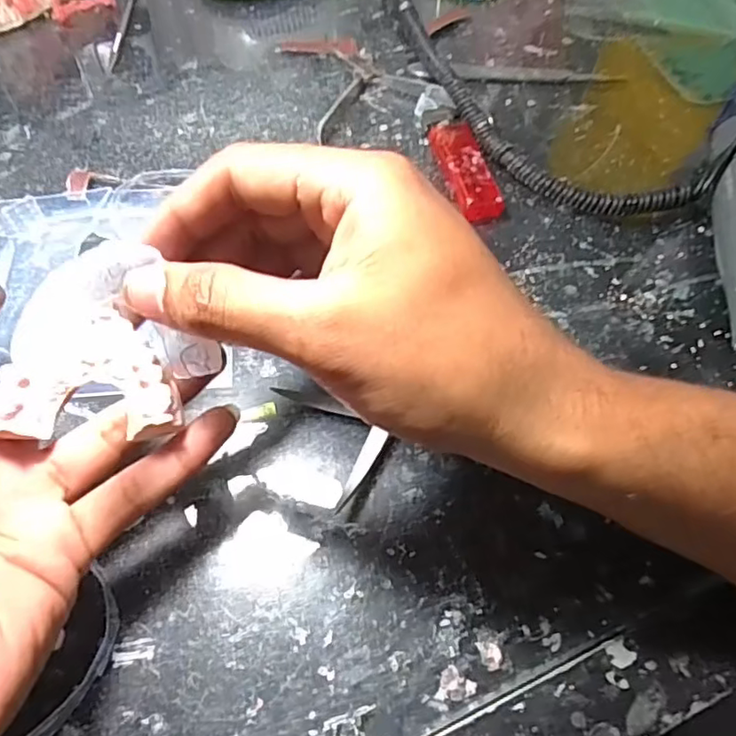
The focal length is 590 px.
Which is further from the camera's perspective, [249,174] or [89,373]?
[89,373]

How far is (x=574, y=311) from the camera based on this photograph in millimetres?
293

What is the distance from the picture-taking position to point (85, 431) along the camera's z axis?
206 mm

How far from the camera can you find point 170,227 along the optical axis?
7.31 inches

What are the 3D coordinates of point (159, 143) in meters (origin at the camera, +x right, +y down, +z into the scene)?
(-0.122, -0.131, 0.353)

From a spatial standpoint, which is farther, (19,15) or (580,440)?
(19,15)

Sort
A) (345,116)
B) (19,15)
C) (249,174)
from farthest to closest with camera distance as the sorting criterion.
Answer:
(19,15) → (345,116) → (249,174)

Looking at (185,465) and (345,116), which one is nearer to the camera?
(185,465)

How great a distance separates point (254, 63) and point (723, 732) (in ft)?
3.216

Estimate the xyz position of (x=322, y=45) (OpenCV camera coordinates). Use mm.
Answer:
(-30, -215, 405)

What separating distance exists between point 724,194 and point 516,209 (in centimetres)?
10.5

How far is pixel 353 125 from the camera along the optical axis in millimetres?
364

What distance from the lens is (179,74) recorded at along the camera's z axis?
1.277 feet

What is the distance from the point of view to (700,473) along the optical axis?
159mm

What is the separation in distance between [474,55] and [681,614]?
357 mm

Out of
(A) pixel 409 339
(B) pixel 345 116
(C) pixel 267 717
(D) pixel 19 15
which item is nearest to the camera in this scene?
(A) pixel 409 339

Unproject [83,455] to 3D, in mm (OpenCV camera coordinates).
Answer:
(-97, 30, 204)

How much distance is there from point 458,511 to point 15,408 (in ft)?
0.533

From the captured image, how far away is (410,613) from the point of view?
8.60 inches

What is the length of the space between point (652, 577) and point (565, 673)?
5.2cm

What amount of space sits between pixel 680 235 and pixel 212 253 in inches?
9.98

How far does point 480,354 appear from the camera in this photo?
0.512 ft

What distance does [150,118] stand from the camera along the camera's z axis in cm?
36.5
